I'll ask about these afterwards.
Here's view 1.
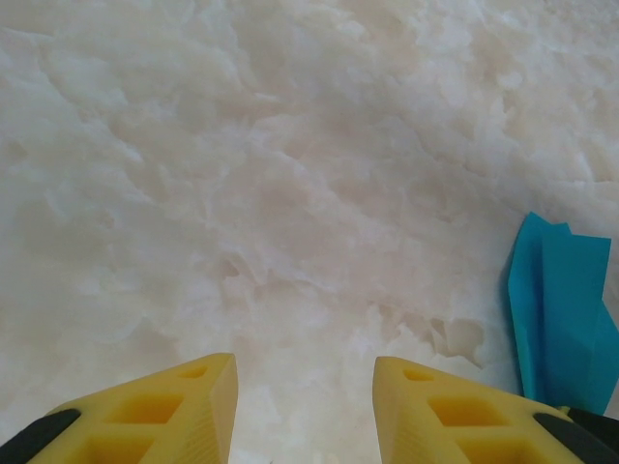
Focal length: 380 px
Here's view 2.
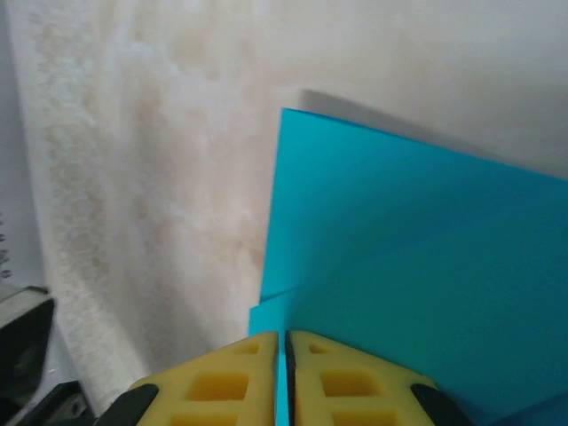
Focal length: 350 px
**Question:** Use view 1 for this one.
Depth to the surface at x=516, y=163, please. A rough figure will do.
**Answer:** Somewhere near 0.28 m.

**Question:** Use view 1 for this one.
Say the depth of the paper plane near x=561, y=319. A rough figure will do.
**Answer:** Roughly 0.24 m.

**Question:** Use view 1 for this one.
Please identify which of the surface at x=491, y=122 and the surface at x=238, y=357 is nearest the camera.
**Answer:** The surface at x=238, y=357, by the look of it.

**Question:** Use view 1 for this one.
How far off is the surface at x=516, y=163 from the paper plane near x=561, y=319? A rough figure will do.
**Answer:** It comes to 0.11 m.

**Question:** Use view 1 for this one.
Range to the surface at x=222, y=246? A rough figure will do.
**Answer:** It's roughly 0.21 m from the lens.

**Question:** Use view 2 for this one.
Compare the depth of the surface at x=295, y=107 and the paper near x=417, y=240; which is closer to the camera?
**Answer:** The paper near x=417, y=240 sits closer.

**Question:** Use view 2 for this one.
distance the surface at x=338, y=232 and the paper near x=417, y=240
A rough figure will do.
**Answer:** roughly 0.02 m

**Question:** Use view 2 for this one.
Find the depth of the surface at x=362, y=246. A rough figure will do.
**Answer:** 0.07 m or so.

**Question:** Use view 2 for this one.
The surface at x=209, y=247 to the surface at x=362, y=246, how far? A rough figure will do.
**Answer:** 0.07 m

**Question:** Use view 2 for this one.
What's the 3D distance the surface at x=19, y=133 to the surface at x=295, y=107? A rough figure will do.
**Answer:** Approximately 0.54 m.

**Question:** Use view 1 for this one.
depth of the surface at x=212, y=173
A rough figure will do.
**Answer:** It's 0.21 m away.

